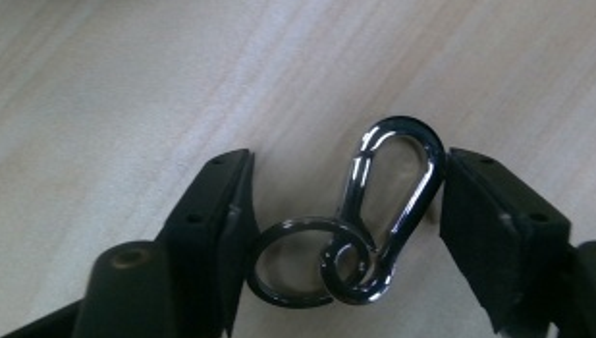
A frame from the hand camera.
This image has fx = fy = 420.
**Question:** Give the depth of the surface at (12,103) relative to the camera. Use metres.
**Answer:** 0.107 metres or so.

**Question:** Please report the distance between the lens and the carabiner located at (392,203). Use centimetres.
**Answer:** The carabiner located at (392,203) sits about 10.9 centimetres away.

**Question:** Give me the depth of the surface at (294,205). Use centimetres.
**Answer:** About 11.0 centimetres.

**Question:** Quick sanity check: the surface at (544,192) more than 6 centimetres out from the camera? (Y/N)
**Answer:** Y

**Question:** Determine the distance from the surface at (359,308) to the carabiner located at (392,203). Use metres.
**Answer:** Approximately 0.029 metres.

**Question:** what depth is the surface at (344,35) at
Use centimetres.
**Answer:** 10.9 centimetres, roughly.

